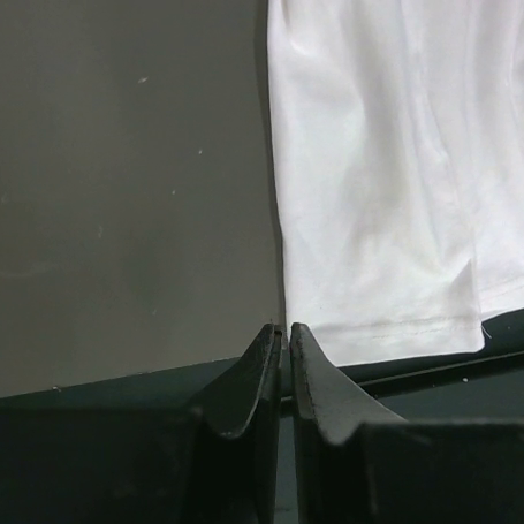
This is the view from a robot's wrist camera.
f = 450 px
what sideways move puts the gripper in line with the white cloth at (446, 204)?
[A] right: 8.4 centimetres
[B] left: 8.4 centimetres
[A] right: 8.4 centimetres

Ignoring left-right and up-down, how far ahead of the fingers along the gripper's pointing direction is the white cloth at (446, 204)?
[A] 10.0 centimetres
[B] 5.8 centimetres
[A] 10.0 centimetres

